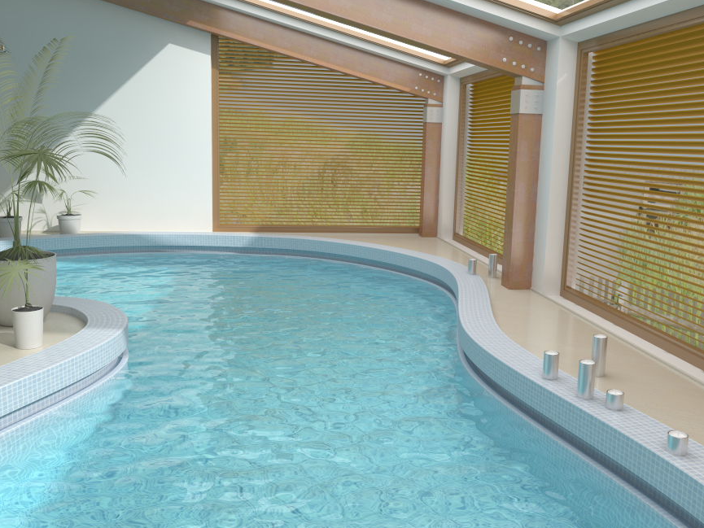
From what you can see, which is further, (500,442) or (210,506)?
(500,442)

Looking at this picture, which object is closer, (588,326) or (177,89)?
(588,326)

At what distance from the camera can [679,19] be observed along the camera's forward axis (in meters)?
6.25

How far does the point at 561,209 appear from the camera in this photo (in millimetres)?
8599

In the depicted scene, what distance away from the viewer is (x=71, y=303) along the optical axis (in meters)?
7.50

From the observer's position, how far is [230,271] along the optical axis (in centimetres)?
1133

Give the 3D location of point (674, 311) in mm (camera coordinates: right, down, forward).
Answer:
(7050, 1034, 15572)

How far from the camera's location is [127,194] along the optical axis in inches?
530

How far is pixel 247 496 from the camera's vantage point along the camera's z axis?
13.9 ft

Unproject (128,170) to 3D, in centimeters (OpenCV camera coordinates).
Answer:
(-410, -172, 1338)

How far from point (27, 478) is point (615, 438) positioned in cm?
360

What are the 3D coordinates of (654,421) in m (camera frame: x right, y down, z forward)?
(1.94, 1.01, 4.57)

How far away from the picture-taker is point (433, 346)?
292 inches

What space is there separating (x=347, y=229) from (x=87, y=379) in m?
8.59

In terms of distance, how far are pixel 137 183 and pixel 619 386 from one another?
10262 millimetres

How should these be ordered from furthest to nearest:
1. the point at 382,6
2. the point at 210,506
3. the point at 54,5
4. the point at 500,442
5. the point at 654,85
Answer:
1. the point at 54,5
2. the point at 382,6
3. the point at 654,85
4. the point at 500,442
5. the point at 210,506

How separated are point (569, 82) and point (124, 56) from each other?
8.26 meters

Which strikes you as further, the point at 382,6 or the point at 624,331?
the point at 382,6

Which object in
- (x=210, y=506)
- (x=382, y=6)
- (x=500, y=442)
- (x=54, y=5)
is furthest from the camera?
(x=54, y=5)

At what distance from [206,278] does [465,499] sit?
7140mm

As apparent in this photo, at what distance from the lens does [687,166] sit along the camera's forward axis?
654 cm

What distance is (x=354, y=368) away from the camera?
6.62 meters

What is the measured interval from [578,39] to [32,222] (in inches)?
395
